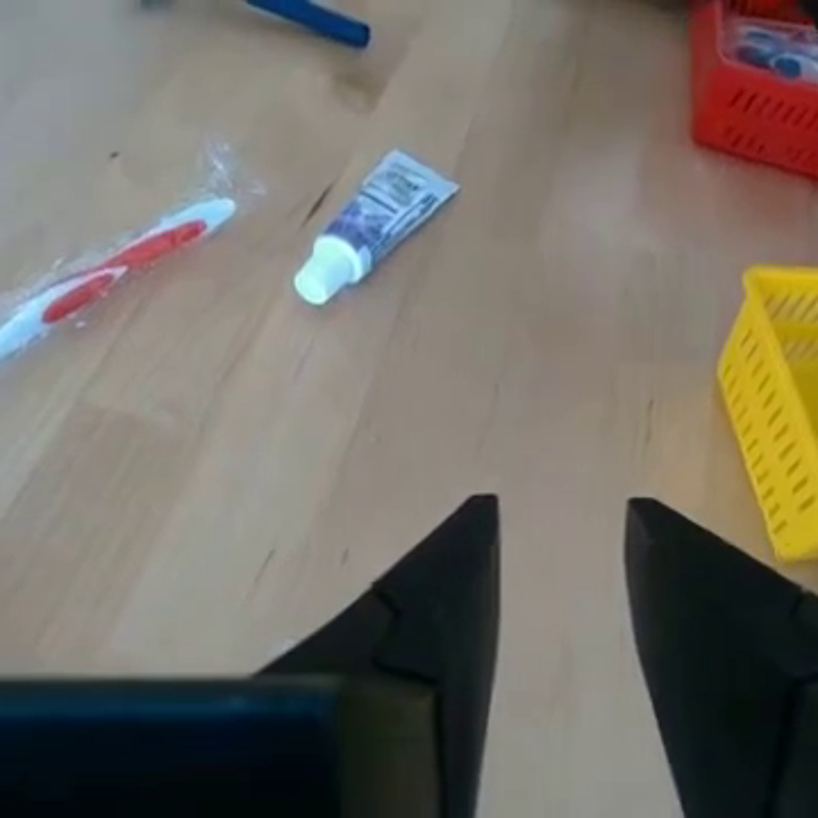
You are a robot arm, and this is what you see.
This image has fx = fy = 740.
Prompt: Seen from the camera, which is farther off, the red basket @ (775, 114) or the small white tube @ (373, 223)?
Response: red basket

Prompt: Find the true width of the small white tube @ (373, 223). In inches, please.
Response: 1.1

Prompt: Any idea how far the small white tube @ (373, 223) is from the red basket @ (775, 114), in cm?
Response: 22.0

